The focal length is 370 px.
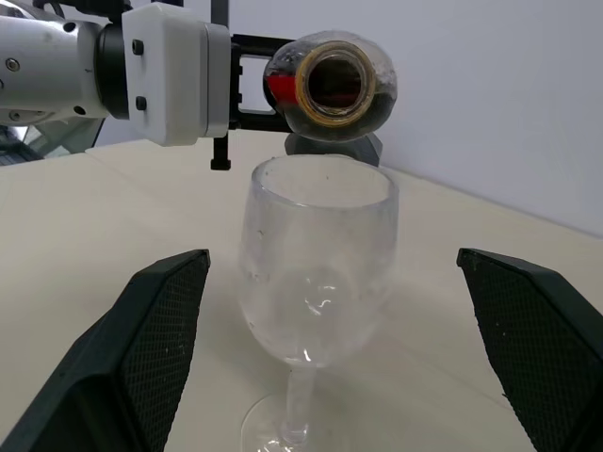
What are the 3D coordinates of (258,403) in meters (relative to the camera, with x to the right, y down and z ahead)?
(-0.028, 0.124, 0.258)

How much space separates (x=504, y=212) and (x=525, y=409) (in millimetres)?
572

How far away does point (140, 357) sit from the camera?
0.204ft

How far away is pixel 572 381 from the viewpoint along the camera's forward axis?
2.46 inches

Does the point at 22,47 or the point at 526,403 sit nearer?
the point at 526,403

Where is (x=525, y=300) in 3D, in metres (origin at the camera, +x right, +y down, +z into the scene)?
(0.046, 0.015, 0.074)

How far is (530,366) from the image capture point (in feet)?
0.23

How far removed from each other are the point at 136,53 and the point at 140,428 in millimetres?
149

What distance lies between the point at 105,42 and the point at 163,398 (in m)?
0.17

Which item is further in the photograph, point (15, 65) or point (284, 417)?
point (284, 417)

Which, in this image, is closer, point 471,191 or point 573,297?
point 573,297

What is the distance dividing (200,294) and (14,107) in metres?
0.16

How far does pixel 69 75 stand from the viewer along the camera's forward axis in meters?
0.17

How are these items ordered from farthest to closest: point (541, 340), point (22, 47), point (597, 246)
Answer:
point (597, 246) → point (22, 47) → point (541, 340)

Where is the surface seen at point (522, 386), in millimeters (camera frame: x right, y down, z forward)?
(46, 32, 74)

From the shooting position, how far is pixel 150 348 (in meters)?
0.07

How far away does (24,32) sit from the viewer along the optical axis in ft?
0.55

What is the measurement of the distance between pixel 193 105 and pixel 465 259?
0.415ft

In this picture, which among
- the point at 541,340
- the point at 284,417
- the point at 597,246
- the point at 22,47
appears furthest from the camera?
the point at 597,246

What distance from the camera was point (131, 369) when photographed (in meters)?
0.06

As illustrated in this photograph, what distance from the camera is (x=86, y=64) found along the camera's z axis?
17.4 cm

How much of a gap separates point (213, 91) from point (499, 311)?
0.14 metres

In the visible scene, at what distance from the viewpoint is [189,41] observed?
15.0cm
